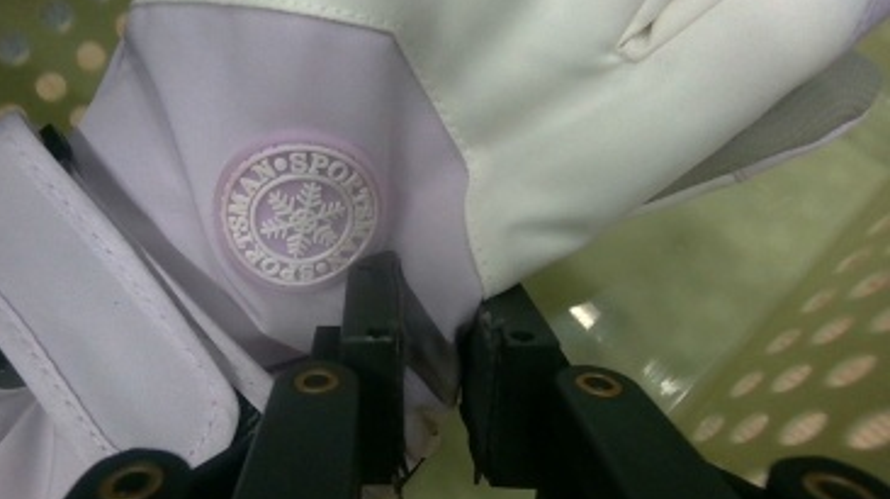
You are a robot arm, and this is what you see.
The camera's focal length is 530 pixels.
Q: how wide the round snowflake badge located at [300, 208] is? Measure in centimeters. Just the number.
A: 2.5
